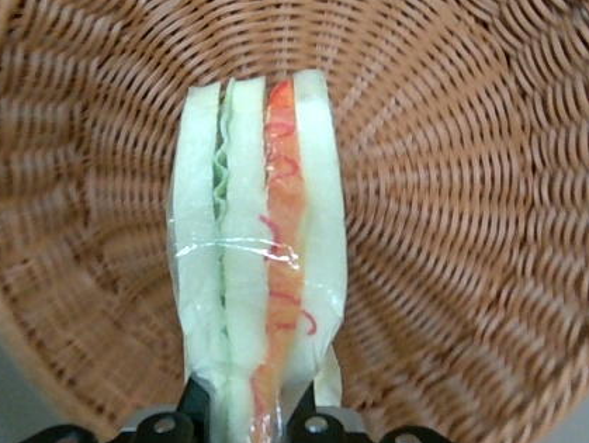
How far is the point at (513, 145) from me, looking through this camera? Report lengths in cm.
approximately 24.5 centimeters
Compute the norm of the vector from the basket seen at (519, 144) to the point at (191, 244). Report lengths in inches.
approximately 6.3 inches
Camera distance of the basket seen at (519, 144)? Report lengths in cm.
approximately 24.5 centimeters
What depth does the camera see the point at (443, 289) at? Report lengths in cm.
approximately 26.2 centimeters
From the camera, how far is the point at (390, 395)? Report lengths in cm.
approximately 26.9 centimeters
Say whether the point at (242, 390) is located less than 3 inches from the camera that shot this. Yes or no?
no
